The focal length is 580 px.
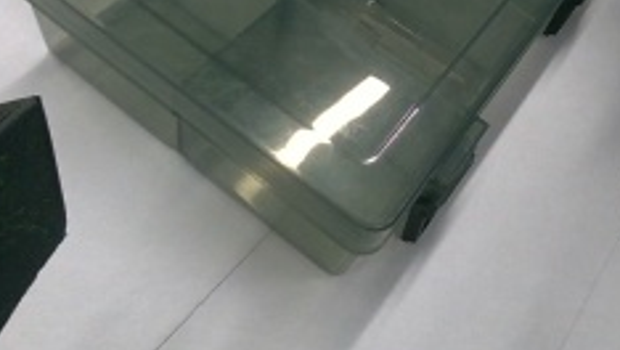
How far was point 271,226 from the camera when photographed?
0.18m

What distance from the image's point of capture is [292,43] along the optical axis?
0.532 feet

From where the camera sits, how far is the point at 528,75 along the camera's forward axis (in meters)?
0.23

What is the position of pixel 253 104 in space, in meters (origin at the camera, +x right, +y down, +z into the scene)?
(-0.015, -0.018, 0.149)

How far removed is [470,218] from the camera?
19.5cm

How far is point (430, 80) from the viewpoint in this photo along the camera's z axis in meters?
0.17

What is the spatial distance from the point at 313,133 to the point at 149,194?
0.207ft

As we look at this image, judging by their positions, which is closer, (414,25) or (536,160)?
(414,25)

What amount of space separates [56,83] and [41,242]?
125 millimetres

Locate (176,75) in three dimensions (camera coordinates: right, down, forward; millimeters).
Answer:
(-35, -26, 150)

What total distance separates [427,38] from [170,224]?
0.10 metres

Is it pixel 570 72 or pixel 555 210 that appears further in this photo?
pixel 570 72

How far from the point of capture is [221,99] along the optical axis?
148 mm

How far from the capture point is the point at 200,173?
0.19m

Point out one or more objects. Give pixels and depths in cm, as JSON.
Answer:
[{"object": "box", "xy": [316, 19], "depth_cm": 16.9}]

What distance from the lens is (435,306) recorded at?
0.586 ft

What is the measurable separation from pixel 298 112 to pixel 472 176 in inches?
3.24

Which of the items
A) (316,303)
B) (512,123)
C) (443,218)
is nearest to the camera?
(316,303)
